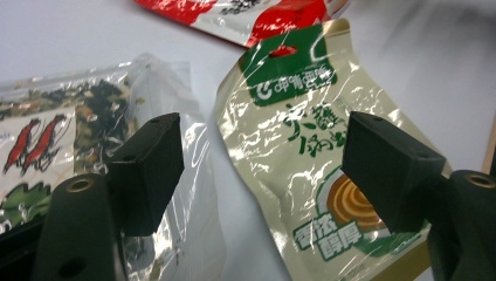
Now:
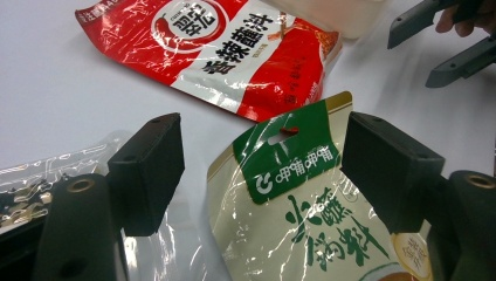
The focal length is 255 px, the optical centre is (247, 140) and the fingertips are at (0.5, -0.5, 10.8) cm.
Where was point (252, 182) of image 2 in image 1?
[253, 87]
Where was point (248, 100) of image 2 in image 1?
[256, 33]
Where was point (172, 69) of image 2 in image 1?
[192, 13]
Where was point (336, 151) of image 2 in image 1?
[333, 72]
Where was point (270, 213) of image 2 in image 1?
[269, 114]
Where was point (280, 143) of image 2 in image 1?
[279, 59]
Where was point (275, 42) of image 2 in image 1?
out of view
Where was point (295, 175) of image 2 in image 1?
[293, 87]
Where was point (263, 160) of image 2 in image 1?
[264, 72]
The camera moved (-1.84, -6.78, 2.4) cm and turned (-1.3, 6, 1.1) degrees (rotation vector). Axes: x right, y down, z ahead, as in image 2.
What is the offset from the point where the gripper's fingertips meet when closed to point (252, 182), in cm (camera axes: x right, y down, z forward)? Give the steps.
In image 1: (253, 87)
Lens distortion: small
Without the rotation = (253, 87) rotated by (1.3, -6, -1.1) degrees = (225, 81)
Disparity in y = 81 − 182 = -101 px
Pixels from centre = 81 − 140 = -59 px
Depth = (focal length × move down − pixels from centre × move ahead) ÷ disparity = (255 × (-6.78) − (-59) × 2.4) ÷ (-101) = (-1728.9 − (-141.6)) ÷ (-101) = -1587.3 ÷ (-101) = 15.7 cm
Right of the camera = (x − centre x) × depth ÷ focal length = (252 − 247) × 15.7 ÷ 255 = 0.3 cm
Down from the camera = (y − centre y) × depth ÷ focal length = (182 − 140) × 15.7 ÷ 255 = 2.6 cm
Offset = (right, down, depth) − fingertips = (0.3, 2.6, 15.7) − (0.5, -0.5, 10.8) = (-0.2, 3.1, 4.9) cm
Would the fingertips close on that exact spot? no
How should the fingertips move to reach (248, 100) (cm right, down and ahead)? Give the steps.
In image 1: (256, 33)
Lens distortion: small
Without the rotation = (256, 33) rotated by (1.3, -6, -1.1) degrees = (227, 26)
Disparity in y = 26 − 100 = -74 px
Pixels from centre = 26 − 140 = -114 px
Depth = (focal length × move down − pixels from centre × move ahead) ÷ disparity = (255 × (-6.78) − (-114) × 2.4) ÷ (-74) = (-1728.9 − (-273.6)) ÷ (-74) = -1455.3 ÷ (-74) = 19.7 cm
Right of the camera = (x − centre x) × depth ÷ focal length = (248 − 247) × 19.7 ÷ 255 = 0.1 cm
Down from the camera = (y − centre y) × depth ÷ focal length = (100 − 140) × 19.7 ÷ 255 = -3.1 cm
Offset = (right, down, depth) − fingertips = (0.1, -3.1, 19.7) − (0.5, -0.5, 10.8) = (-0.4, -2.6, 8.9) cm
Would the fingertips close on that exact spot? no
